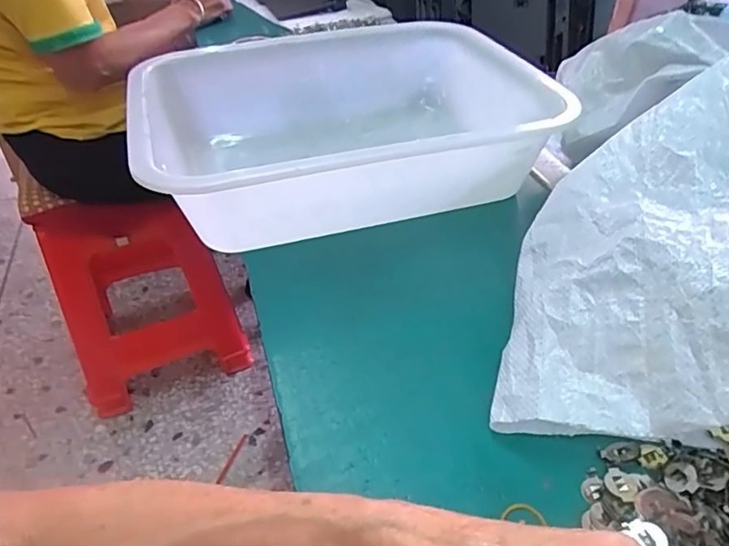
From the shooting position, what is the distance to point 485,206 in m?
0.518

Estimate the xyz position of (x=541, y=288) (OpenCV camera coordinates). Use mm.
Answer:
(116, 10, 358)

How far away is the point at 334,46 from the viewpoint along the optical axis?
2.100 ft

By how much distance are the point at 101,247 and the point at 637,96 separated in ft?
3.181

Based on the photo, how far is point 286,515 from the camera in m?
0.244

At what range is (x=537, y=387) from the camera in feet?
1.024

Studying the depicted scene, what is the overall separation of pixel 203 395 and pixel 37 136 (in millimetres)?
695

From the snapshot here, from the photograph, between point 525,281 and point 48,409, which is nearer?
point 525,281

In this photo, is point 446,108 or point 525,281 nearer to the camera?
point 525,281

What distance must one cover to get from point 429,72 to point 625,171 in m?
0.360

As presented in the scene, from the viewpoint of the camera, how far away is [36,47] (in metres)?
0.812

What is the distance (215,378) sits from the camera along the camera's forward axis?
1.373 metres

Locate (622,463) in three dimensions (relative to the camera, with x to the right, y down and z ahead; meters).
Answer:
(0.146, 0.108, 0.304)

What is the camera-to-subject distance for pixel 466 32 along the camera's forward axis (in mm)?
628

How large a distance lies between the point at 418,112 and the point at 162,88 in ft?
0.984

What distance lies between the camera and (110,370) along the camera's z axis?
1220mm

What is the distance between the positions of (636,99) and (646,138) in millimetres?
105

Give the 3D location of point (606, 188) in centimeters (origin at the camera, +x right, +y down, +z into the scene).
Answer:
(16.5, -5.7, 37.3)

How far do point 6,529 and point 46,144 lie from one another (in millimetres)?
819

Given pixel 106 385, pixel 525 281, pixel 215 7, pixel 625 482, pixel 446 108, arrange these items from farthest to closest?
pixel 106 385 → pixel 215 7 → pixel 446 108 → pixel 525 281 → pixel 625 482

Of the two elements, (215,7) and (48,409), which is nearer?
(215,7)

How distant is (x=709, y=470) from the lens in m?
0.285

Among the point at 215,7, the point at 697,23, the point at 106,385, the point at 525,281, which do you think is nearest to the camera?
the point at 525,281
